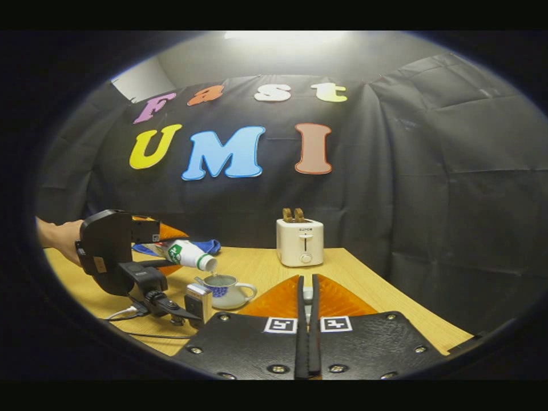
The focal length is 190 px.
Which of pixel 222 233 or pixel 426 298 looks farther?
pixel 222 233

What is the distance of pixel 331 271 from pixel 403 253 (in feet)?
0.934

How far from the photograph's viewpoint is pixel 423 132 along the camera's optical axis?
457 mm

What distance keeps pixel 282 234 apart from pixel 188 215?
0.467 meters

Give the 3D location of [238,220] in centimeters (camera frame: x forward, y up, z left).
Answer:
(73.4, -6.7, 14.6)

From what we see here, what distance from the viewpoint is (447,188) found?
369mm

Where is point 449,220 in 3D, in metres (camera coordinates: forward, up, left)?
(0.352, -0.048, -0.530)

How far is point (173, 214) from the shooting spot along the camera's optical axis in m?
0.739

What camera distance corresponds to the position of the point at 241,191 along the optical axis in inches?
28.62

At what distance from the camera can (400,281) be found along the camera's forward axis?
1.500 ft

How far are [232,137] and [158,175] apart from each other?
413mm

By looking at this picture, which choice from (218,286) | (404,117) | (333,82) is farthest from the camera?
(333,82)

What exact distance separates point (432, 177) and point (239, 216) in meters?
0.754

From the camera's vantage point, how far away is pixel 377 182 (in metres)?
0.625

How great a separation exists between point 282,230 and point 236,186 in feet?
1.070

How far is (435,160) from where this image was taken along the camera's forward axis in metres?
0.415

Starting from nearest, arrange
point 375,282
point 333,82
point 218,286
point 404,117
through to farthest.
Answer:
1. point 218,286
2. point 375,282
3. point 404,117
4. point 333,82

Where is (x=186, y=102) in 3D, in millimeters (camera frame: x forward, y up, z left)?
(823, 697, 551)

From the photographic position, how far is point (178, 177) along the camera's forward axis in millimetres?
739

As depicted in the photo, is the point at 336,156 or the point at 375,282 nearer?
the point at 375,282

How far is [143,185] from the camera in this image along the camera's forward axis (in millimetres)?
741

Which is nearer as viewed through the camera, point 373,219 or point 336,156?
point 373,219

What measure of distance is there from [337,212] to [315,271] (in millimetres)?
354
